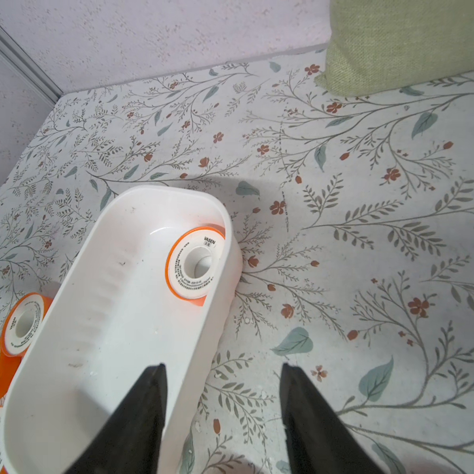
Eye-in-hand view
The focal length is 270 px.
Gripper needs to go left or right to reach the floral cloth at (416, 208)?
right
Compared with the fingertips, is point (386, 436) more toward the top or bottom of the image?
bottom
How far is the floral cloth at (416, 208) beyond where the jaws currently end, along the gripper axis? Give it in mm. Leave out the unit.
154
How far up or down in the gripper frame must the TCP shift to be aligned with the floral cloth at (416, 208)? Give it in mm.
up by 2
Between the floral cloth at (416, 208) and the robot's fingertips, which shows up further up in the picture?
the floral cloth at (416, 208)
